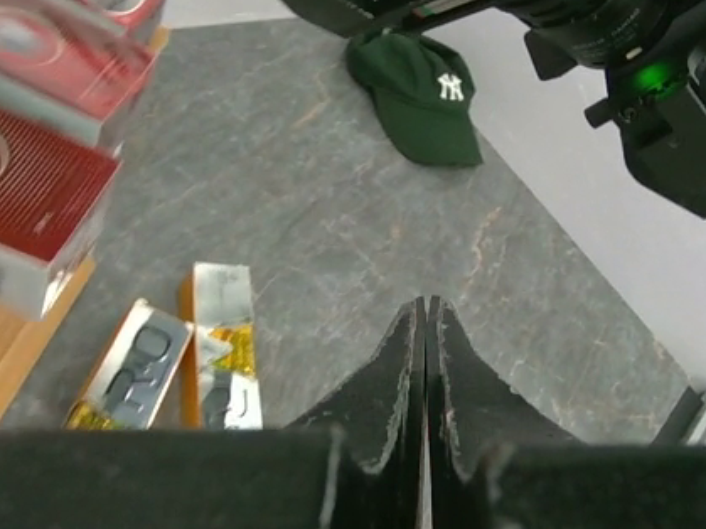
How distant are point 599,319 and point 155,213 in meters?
0.544

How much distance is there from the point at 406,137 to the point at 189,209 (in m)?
0.305

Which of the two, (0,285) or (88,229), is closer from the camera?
(0,285)

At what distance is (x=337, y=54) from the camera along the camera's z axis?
0.876 meters

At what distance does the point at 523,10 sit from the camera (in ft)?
0.741

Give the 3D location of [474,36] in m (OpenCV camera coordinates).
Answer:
(0.176, -0.332, 0.931)

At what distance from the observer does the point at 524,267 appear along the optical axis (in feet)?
2.653

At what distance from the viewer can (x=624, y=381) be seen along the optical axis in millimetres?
776

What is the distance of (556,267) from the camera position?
83.8cm

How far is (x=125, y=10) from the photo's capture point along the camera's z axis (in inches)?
12.30

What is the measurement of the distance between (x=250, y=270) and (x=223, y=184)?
0.100 metres

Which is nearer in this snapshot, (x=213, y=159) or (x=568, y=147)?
(x=213, y=159)

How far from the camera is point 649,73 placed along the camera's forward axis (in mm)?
247

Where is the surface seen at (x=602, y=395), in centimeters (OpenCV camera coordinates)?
(28.9, 15.2, 74.5)

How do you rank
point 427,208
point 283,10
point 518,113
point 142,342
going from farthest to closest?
point 518,113, point 283,10, point 427,208, point 142,342

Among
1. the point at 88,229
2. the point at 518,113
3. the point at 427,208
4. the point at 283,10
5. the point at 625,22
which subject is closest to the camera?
the point at 625,22

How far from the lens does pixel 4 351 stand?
1.601ft

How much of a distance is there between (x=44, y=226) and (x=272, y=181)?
469 millimetres

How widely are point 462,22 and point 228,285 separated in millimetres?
588

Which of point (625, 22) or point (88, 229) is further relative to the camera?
point (88, 229)

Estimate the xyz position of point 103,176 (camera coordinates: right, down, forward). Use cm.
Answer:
(-9.3, -3.4, 25.8)

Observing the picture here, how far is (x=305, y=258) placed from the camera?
66.5 centimetres

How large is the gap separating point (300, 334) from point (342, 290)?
0.237ft
